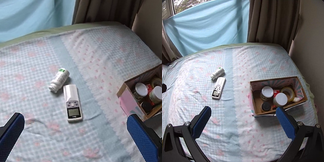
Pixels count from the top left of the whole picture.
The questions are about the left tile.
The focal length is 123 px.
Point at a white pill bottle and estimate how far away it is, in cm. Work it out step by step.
Pixel: (59, 79)
Endpoints: (51, 91), (66, 70)
Span in pixels = √((66 - 51)² + (91 - 70)²) = 26 px
Actual span ≈ 11.1 cm
Distance = focal length × actual span / span in pixels = 123 × 11.1 / 26 = 52.5 cm
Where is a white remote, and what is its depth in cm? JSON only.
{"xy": [72, 102], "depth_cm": 47.5}
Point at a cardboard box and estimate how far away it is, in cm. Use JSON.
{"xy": [127, 100], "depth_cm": 45.0}
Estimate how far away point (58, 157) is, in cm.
35.7
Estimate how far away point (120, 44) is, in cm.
73.4
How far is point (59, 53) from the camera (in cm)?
64.3
